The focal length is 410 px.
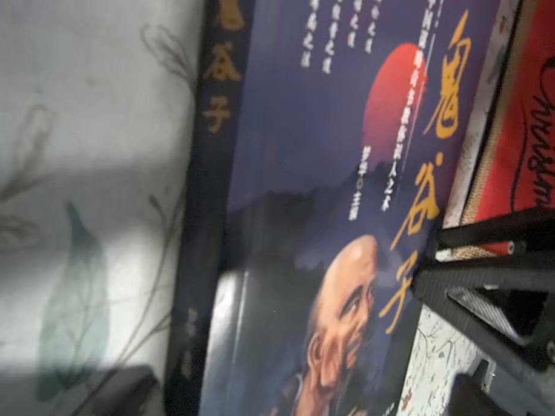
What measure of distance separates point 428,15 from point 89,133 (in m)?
0.111

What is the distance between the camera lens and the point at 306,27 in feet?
0.282

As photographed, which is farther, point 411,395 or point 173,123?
point 411,395

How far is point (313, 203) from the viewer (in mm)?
109

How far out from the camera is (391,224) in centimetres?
15.6

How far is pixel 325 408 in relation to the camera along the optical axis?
0.159m

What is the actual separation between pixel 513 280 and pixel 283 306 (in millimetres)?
106

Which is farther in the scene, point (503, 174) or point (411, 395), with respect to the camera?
point (411, 395)

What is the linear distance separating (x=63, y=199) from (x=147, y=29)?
3.1 cm

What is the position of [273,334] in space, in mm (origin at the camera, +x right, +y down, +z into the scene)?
(-1, 31, 114)

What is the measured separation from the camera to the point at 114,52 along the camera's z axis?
0.068 metres

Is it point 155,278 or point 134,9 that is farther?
point 155,278

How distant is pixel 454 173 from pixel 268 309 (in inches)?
5.27

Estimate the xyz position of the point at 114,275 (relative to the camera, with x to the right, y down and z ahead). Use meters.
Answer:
(-0.031, 0.012, 0.083)

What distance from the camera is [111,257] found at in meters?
0.081

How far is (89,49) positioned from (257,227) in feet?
0.158

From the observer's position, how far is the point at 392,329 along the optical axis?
193 mm

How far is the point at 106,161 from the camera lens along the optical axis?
7.4 centimetres

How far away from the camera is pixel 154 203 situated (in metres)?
0.085

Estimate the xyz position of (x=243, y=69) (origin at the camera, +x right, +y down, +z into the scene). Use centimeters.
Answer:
(-0.6, -2.6, 7.8)

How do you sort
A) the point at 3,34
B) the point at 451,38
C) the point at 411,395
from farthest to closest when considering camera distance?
1. the point at 411,395
2. the point at 451,38
3. the point at 3,34

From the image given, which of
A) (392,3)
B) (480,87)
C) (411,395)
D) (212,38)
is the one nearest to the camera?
(212,38)
